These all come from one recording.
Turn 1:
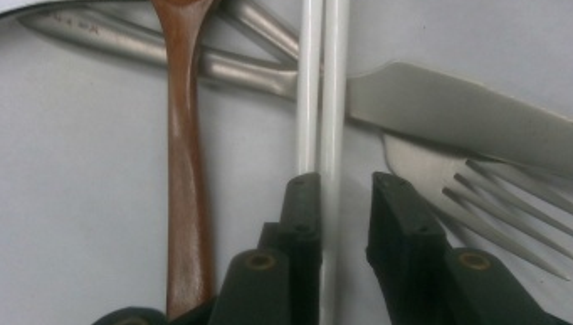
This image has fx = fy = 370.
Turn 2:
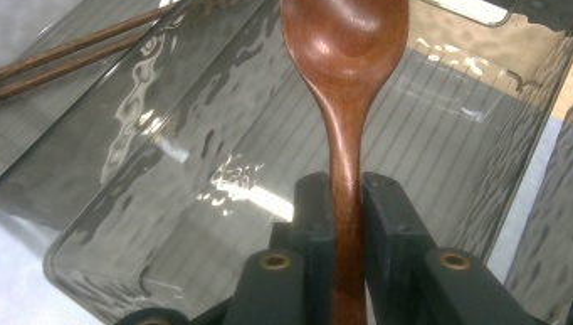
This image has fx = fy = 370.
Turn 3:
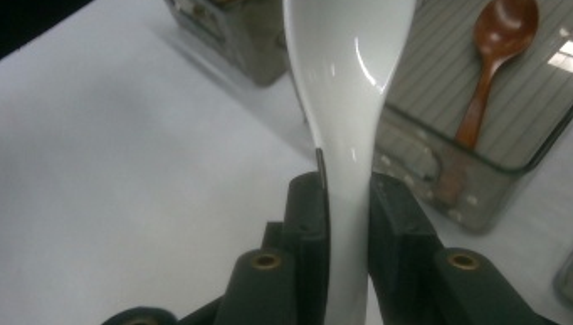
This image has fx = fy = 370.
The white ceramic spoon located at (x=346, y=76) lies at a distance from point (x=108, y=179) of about 27.0 centimetres.
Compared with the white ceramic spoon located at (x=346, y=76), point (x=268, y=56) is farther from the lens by 20.8 centimetres.
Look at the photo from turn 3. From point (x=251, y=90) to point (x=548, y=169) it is 22.3 centimetres.
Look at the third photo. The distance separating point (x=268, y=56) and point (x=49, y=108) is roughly 22.7 centimetres.
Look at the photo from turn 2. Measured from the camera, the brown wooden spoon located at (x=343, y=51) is 8.6 centimetres away.
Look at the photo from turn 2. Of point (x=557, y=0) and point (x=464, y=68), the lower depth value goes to point (x=557, y=0).
